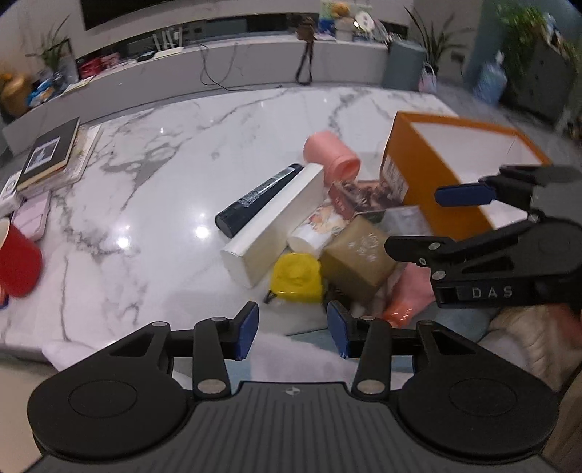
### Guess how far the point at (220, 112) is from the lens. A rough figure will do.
around 0.52 meters

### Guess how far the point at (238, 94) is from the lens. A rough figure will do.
around 0.58 meters

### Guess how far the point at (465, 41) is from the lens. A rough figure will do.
around 1.57 meters

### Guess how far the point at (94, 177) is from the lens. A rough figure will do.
around 0.40 meters

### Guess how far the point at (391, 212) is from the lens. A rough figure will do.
around 0.29 meters

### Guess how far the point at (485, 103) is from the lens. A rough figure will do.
around 1.86 meters

